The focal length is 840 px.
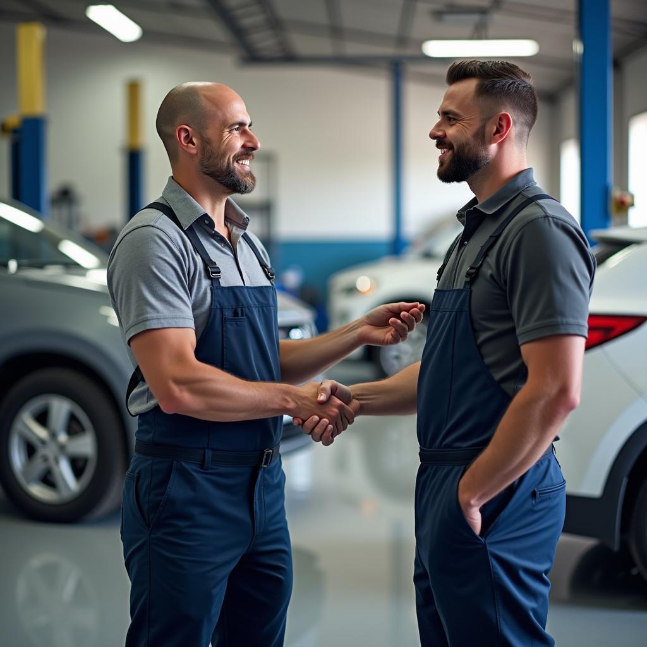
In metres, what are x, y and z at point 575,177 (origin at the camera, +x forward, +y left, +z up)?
(15.20, -4.56, 2.64)

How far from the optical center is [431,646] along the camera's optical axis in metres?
1.80

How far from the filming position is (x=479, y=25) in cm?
1122

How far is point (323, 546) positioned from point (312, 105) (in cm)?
1324

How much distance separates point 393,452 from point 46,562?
263 cm

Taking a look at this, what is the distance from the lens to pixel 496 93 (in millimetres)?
1702

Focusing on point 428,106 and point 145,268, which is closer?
point 145,268

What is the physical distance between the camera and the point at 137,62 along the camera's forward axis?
16.0 meters

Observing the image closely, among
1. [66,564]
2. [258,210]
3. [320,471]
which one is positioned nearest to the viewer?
[66,564]

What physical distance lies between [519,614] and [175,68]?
15747mm

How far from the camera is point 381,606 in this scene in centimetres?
312

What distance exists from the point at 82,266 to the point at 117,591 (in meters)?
1.86

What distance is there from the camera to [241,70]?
16000 mm

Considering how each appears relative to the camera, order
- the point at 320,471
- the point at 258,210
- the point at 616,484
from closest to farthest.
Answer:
the point at 616,484, the point at 320,471, the point at 258,210

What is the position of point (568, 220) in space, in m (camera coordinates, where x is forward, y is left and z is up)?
(1.58, -0.46, 0.19)

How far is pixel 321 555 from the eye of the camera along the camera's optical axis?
365cm

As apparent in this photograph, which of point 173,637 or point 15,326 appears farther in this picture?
point 15,326

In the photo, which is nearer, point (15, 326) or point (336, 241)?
point (15, 326)

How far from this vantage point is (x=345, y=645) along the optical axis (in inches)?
110

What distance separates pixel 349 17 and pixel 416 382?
35.1 feet

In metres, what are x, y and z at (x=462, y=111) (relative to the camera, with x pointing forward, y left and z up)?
(1.73, -0.29, 0.44)

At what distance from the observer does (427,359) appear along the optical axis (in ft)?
5.82

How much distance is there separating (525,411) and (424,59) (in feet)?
37.1
